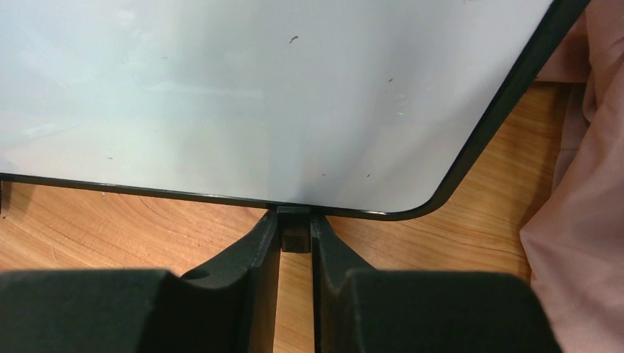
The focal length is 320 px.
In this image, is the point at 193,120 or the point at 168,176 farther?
the point at 168,176

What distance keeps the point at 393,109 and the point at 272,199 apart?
64mm

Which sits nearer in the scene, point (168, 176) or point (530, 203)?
point (168, 176)

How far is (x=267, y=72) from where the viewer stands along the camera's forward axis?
8.5 centimetres

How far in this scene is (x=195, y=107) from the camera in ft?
0.32

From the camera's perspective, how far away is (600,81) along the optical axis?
0.11 metres

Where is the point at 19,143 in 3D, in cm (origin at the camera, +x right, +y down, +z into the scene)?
(-10.9, -1.2, 11.7)

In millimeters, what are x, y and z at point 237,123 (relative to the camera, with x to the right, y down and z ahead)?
(-23, -16, 101)

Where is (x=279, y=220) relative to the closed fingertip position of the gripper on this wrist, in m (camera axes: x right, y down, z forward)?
(-0.006, -0.001, -0.022)

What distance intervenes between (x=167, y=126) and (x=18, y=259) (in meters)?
0.14

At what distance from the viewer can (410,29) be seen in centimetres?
7.3

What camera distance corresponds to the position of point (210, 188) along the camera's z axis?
0.13 m

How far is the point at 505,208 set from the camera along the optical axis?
0.507ft

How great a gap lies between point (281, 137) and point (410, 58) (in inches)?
1.81

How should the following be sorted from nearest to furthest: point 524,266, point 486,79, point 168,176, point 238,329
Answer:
point 238,329, point 486,79, point 168,176, point 524,266

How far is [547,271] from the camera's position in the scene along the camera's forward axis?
5.52 inches

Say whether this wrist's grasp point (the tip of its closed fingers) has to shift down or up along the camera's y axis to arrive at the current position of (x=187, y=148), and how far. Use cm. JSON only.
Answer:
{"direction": "up", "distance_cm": 2.9}

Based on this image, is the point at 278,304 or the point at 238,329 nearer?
the point at 238,329

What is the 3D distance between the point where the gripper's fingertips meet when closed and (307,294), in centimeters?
4.2

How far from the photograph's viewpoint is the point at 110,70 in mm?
88

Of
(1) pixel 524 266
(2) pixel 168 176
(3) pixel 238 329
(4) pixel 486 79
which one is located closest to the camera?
(3) pixel 238 329

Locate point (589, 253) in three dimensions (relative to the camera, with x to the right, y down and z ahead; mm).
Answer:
(121, 34, 135)

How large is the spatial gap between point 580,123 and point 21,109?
22.8 centimetres

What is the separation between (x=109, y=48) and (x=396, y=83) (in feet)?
0.25

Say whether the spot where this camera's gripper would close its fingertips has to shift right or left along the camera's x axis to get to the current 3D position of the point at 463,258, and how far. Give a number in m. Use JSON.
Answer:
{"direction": "right", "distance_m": 0.082}

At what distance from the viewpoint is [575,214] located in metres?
0.12

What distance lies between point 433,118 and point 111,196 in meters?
0.16
